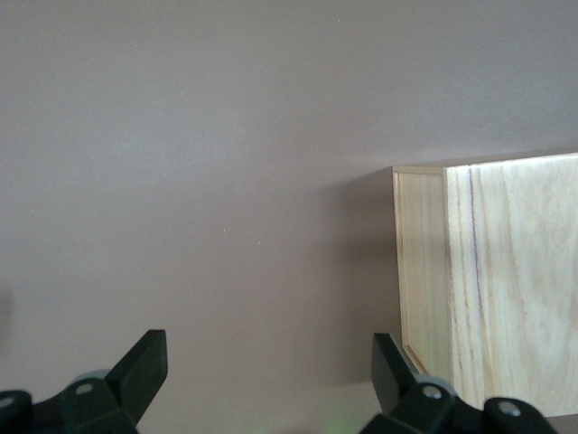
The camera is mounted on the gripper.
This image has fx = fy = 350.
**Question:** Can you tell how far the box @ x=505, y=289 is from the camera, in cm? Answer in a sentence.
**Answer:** From the look of it, the box @ x=505, y=289 is 43.1 cm from the camera.

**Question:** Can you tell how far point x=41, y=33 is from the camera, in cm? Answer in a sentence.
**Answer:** From the look of it, point x=41, y=33 is 57.6 cm from the camera.

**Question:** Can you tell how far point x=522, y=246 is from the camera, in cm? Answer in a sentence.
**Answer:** From the look of it, point x=522, y=246 is 42.2 cm from the camera.

